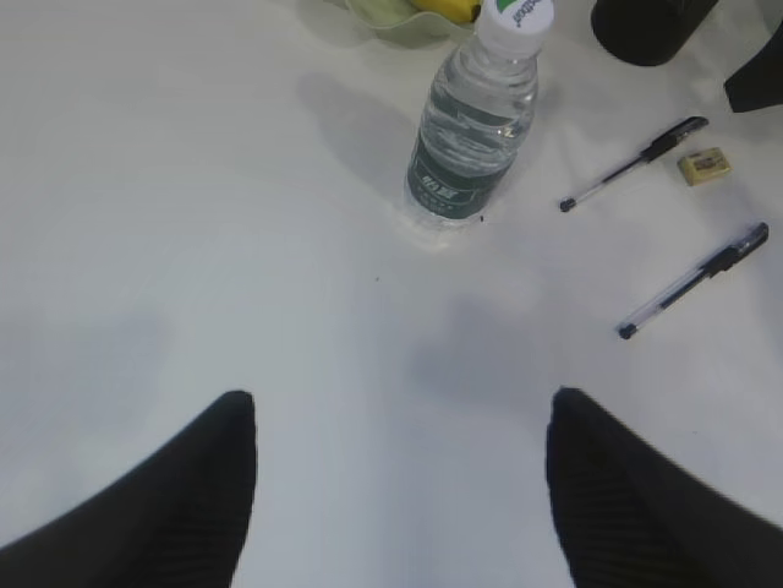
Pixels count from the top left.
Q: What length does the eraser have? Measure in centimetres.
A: 3.4 centimetres
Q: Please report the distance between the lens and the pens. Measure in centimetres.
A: 45.8 centimetres
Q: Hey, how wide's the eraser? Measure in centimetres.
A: 2.4 centimetres
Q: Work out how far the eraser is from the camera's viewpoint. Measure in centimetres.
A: 45.6 centimetres
